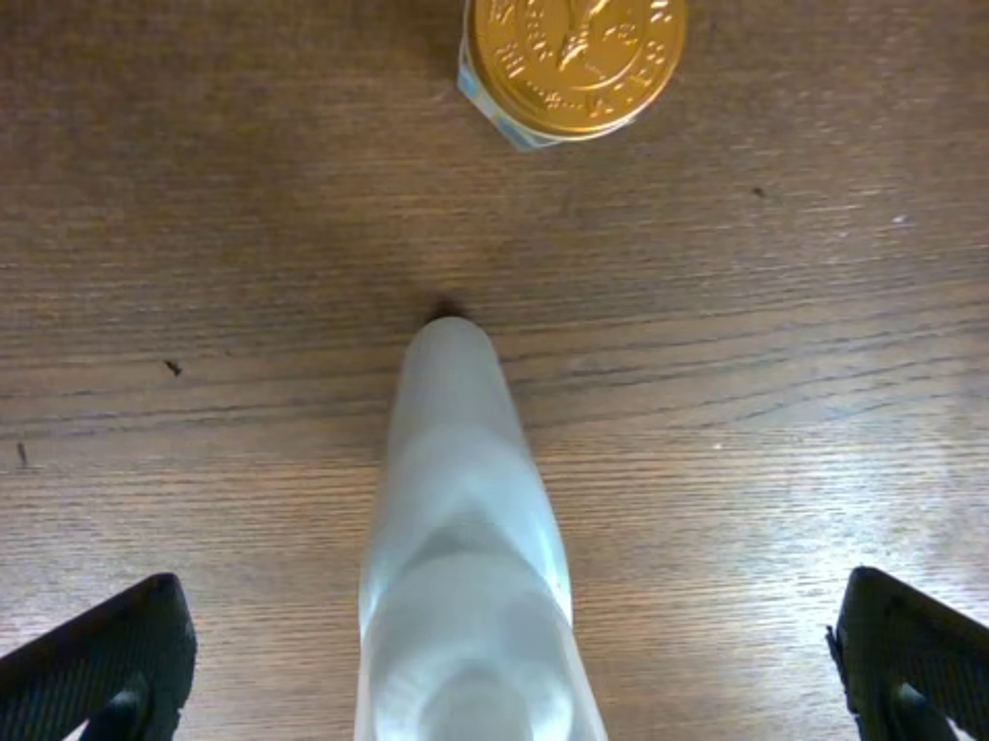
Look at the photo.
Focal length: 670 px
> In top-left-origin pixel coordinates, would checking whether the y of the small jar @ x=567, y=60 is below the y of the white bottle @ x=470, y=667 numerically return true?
yes
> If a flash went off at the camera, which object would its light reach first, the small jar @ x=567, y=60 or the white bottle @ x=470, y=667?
the white bottle
